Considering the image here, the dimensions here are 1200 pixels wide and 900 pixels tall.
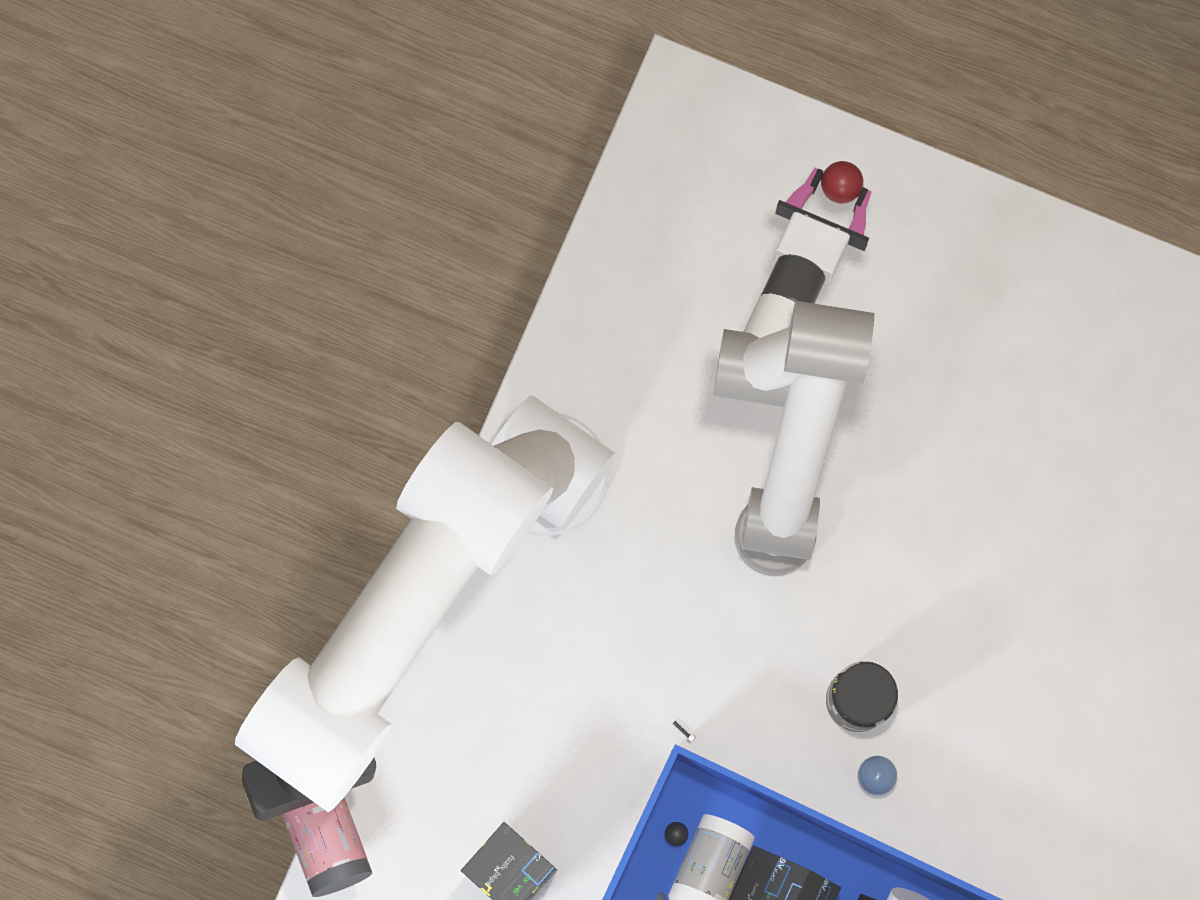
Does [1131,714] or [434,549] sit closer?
[434,549]

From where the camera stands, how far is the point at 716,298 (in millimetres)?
2974

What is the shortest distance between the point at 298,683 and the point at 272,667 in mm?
1222

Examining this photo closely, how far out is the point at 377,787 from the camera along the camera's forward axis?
113.49 inches

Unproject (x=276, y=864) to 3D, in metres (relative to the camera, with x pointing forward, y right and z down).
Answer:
(3.656, -0.445, 0.570)

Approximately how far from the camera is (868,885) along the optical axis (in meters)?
2.864

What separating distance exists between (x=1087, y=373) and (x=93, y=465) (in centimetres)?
148.7

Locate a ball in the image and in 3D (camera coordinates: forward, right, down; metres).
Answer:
(877, 775), at (2.844, 0.297, 0.348)

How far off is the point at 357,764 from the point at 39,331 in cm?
149.0

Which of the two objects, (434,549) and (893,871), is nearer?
(434,549)

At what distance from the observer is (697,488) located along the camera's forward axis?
293.8 cm

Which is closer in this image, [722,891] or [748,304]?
[722,891]

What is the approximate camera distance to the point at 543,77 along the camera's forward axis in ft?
12.616

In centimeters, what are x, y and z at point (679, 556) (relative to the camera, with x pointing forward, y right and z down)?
(292.6, 8.7, 11.7)

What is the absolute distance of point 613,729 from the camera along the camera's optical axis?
2.894 meters

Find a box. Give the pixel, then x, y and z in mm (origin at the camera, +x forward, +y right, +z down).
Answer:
[508, 867], at (2680, -92, 421)

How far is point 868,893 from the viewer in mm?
2862

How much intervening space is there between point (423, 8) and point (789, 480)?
1439mm

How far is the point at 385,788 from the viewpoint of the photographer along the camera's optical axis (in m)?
2.882
